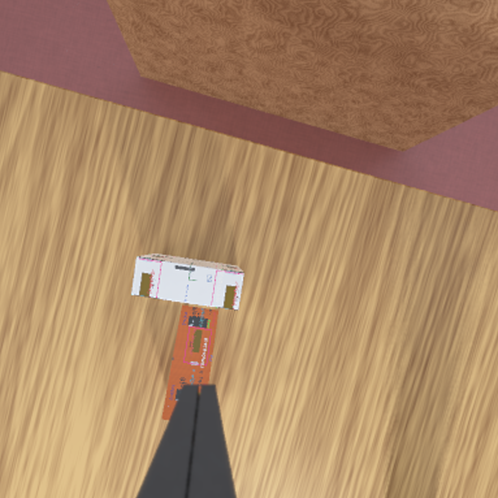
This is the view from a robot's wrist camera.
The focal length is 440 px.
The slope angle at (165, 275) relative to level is 0 deg.
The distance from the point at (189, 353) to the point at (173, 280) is 147 mm.
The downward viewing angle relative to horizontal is 86 deg.
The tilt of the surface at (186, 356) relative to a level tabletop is 31 deg.
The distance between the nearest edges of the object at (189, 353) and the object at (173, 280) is 23 mm.
